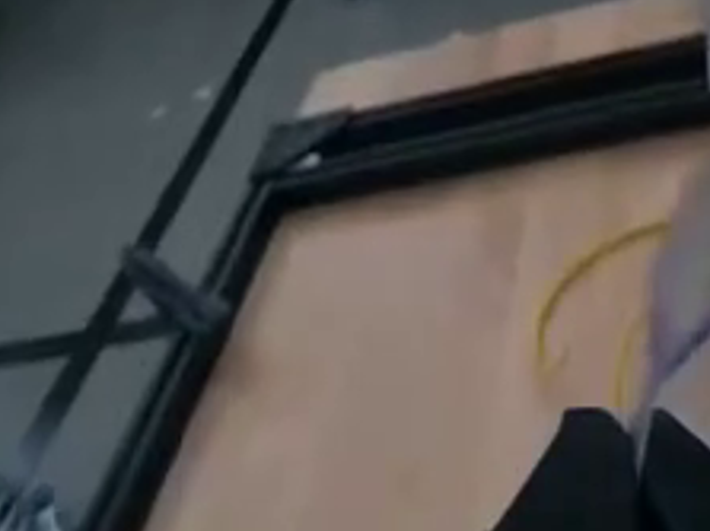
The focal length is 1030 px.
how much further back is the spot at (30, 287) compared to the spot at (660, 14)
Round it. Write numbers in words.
Six feet
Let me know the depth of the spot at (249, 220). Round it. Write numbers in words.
Two feet
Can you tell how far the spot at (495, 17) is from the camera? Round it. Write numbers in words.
Eight feet
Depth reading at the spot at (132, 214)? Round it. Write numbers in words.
Eight feet
